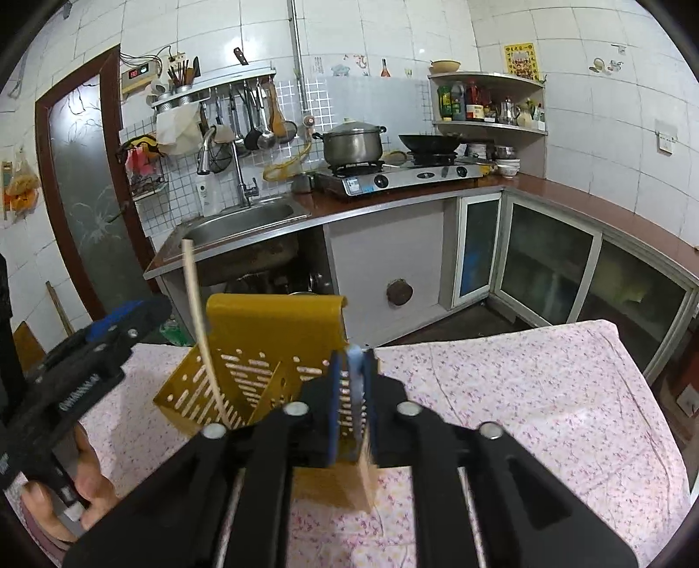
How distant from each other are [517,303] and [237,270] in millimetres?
1347

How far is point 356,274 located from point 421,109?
115.6cm

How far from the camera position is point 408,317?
131.4cm

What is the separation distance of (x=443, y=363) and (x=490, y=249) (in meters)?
1.167

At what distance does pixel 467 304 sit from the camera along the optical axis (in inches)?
54.22

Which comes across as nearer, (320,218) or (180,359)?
(180,359)

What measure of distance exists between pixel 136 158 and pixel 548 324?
2.138 meters

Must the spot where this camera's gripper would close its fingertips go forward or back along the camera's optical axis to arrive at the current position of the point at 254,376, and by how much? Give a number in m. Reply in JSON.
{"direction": "forward", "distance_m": 0.079}

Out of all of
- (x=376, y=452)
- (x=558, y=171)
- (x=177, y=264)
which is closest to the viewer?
(x=376, y=452)

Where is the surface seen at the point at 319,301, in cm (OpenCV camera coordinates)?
(-1.9, 0.9, 16.7)

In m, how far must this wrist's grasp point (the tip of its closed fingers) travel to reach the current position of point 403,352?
0.216

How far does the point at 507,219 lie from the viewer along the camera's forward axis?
3.705ft

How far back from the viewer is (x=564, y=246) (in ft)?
2.924

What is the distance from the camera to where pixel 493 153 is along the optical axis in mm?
1441

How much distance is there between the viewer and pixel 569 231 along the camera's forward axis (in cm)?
83.3

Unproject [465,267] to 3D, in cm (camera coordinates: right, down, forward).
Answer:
(56.3, -9.5, 123.3)

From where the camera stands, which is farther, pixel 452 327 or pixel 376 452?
pixel 452 327

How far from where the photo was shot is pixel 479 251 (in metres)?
1.225

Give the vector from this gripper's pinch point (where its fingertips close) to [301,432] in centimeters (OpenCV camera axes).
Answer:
(-1.5, 0.6, -5.9)

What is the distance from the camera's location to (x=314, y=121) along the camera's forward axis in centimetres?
111.3

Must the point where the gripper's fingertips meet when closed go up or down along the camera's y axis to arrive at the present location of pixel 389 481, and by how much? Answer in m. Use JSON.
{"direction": "down", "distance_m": 0.138}

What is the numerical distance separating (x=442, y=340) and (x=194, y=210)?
4.608 feet

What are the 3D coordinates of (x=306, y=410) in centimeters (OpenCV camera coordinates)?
(-1.3, 3.8, 7.6)

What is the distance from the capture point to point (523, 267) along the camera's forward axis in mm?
1167

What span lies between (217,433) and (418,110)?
175.7 cm

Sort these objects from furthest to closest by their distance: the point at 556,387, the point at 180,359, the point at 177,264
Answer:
the point at 177,264
the point at 180,359
the point at 556,387
